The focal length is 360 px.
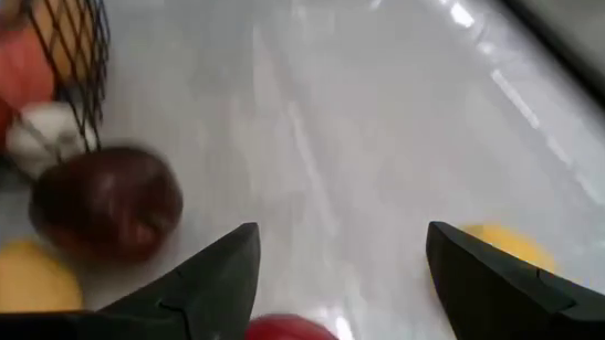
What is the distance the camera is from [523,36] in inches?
16.09

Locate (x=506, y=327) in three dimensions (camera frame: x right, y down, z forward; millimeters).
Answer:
(40, 31, 68)

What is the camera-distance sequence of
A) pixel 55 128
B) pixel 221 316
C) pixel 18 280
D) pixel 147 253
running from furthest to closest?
1. pixel 55 128
2. pixel 147 253
3. pixel 18 280
4. pixel 221 316

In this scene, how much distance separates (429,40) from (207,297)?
15.54 inches

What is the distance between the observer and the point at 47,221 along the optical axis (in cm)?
18.2

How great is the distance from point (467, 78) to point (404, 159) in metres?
0.135

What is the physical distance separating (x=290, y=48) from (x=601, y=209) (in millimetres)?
302

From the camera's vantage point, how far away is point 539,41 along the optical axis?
15.79 inches

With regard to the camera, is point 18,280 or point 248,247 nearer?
point 248,247

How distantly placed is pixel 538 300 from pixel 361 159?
8.89 inches

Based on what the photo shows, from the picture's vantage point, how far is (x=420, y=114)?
1.046 feet

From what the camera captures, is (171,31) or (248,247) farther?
(171,31)

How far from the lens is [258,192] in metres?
0.259

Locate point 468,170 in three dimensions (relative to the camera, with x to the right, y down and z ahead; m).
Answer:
(0.132, 0.001, 0.283)

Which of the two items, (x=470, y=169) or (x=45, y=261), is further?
(x=470, y=169)

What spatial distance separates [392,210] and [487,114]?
14.8cm

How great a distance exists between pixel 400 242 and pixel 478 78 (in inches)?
8.28

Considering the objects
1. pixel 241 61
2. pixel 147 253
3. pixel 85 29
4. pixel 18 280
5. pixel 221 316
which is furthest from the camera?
pixel 241 61

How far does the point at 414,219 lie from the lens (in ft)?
0.831

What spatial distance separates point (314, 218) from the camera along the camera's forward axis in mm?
249

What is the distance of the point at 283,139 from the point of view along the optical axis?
0.291m

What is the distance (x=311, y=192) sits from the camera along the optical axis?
0.261 meters

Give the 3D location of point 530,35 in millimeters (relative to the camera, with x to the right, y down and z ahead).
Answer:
(262, -154, 408)
